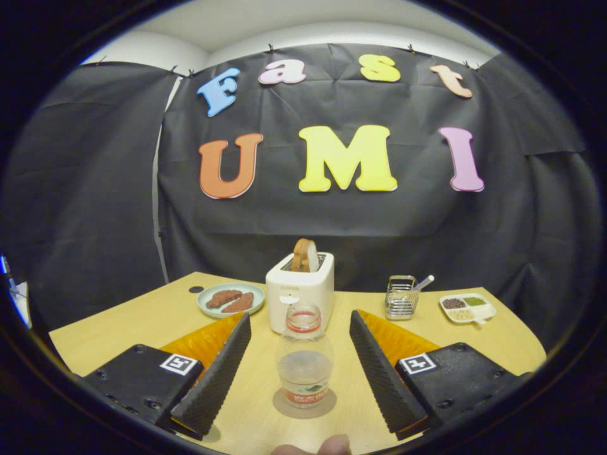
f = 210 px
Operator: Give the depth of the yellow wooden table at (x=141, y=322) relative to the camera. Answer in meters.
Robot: ~0.382 meters
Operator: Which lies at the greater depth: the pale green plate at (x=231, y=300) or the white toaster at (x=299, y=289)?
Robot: The pale green plate
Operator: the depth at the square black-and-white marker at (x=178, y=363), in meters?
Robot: ~0.058 meters
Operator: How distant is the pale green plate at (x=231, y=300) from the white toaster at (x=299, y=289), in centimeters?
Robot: ~28.2 centimeters
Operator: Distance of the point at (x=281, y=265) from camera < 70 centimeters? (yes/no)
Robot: Yes
